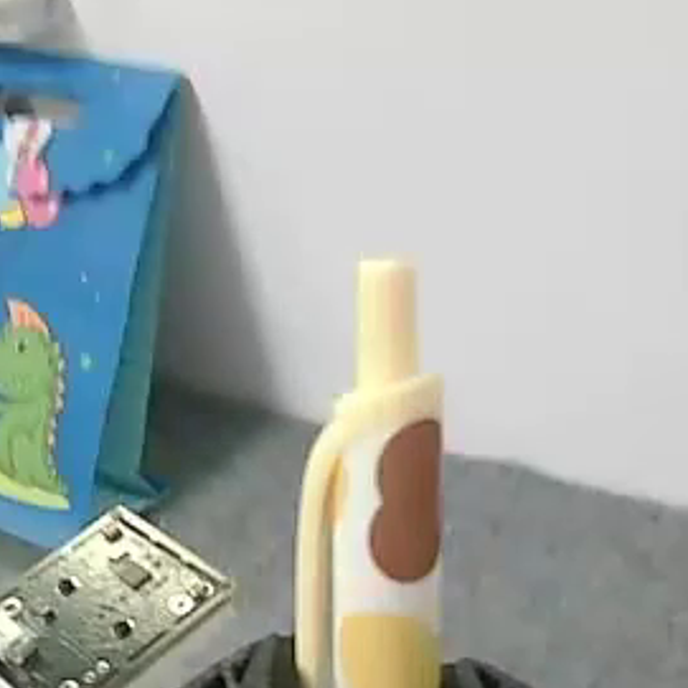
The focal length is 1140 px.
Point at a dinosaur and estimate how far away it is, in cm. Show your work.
Pixel: (21, 356)
Edge pixels: (20, 300), (23, 483)
Span in pixels = √((23 - 20)² + (483 - 300)²) = 183 px
Actual span ≈ 10.6 cm
Depth = focal length · actual span / span in pixels = 1140 · 10.6 / 183 = 66.0 cm
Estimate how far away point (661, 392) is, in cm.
57.7
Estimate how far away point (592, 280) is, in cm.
55.4
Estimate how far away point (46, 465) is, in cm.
65.1
